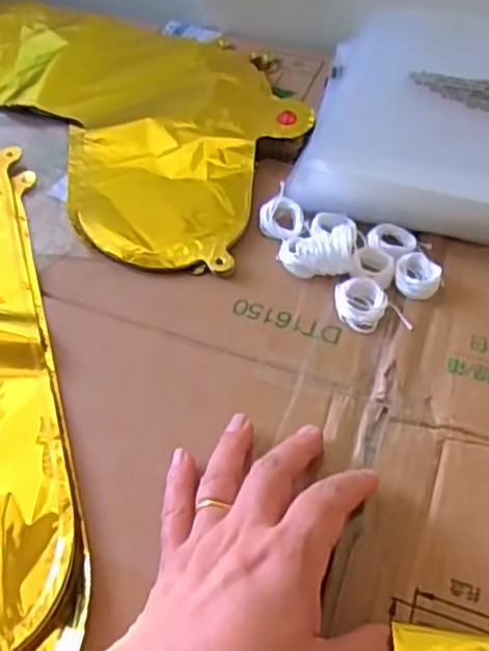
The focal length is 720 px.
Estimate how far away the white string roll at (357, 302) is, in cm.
41.6
